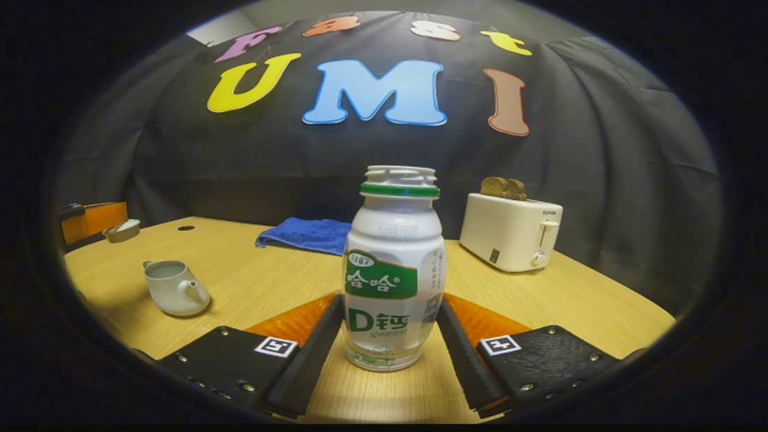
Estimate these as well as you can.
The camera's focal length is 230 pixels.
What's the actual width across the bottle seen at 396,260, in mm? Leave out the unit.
56

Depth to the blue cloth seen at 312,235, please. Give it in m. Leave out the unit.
0.473

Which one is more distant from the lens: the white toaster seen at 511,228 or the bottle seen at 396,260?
white toaster

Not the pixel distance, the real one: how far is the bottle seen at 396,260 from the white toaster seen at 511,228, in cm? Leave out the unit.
32.2

